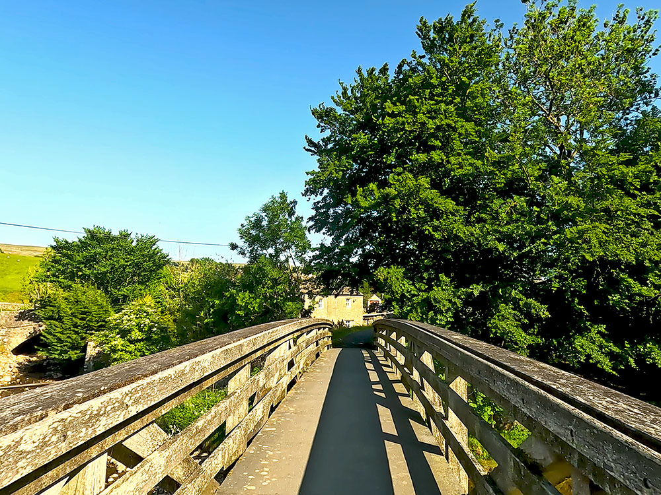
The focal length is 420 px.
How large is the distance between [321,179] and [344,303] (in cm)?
3165

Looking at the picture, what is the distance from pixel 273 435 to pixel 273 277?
22829mm

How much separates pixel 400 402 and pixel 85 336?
37.6 meters

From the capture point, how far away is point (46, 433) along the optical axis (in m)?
1.20

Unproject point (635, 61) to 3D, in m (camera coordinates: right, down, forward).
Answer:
(13.26, -8.09, 18.33)

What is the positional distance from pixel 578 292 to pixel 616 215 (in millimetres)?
3853

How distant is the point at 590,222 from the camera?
602 inches

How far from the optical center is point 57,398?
1409mm

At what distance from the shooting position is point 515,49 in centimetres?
1884

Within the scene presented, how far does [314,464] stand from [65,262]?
56.5 meters

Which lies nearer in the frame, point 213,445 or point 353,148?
point 213,445

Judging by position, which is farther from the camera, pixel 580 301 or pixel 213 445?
pixel 580 301

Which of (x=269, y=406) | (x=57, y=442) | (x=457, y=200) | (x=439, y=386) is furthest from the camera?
(x=457, y=200)

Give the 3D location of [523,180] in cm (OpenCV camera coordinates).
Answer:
(843, -293, 1844)

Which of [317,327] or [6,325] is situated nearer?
[317,327]

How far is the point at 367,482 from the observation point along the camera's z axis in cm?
315

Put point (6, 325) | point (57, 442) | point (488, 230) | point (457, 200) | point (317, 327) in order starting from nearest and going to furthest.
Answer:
1. point (57, 442)
2. point (317, 327)
3. point (488, 230)
4. point (457, 200)
5. point (6, 325)

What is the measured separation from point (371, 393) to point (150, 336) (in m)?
32.0

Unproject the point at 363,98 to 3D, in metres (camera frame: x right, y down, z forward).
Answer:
(1.82, -8.17, 23.00)

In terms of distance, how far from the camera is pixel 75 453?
137cm

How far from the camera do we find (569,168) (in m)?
18.0

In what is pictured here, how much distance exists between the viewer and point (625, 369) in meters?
16.9

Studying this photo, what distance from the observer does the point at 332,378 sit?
294 inches
